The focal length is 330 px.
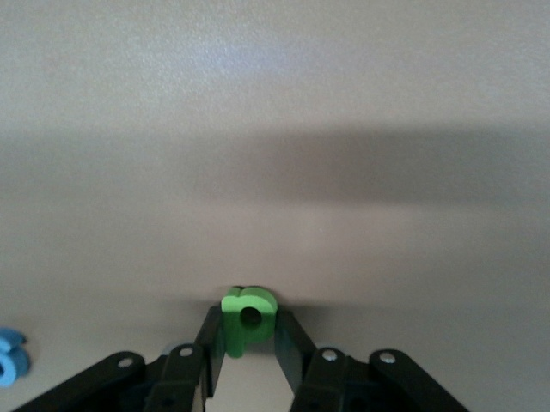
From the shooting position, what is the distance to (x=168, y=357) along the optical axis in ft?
0.379

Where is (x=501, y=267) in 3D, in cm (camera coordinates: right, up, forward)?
(9.5, -2.5, 13.9)

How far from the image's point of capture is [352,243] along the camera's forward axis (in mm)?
144

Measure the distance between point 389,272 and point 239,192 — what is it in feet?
0.244

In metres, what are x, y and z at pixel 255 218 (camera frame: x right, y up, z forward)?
(-0.009, -0.005, 0.146)

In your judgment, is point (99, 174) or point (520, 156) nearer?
point (520, 156)

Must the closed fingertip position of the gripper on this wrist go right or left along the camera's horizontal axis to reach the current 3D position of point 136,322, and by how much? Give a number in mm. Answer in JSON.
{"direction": "left", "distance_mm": 61}

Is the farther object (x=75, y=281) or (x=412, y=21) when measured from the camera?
(x=75, y=281)

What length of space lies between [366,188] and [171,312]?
0.365ft

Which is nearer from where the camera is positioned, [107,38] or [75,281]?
[107,38]

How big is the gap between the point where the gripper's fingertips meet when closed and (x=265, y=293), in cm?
2.5

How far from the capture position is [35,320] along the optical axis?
17.6cm

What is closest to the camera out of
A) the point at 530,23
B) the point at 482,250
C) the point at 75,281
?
the point at 530,23

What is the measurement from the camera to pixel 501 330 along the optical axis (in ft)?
0.482

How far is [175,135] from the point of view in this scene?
0.140m

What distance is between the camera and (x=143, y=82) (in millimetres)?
135

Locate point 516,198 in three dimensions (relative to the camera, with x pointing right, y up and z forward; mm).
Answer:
(95, 3, 131)

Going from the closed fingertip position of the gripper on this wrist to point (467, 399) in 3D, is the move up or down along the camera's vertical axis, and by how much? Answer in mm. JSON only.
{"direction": "down", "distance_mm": 33}

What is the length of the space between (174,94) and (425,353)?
0.161 meters

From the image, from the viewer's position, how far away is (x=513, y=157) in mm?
127

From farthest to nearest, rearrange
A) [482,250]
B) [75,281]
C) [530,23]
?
1. [75,281]
2. [482,250]
3. [530,23]

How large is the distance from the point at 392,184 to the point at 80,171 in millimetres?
137

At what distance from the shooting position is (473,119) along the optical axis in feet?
0.410

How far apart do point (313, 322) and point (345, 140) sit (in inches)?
3.36

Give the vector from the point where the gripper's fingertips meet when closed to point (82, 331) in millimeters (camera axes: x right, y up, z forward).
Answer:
(-92, -6, 11)

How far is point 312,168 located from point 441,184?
0.170 feet

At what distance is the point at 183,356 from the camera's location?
11.5cm
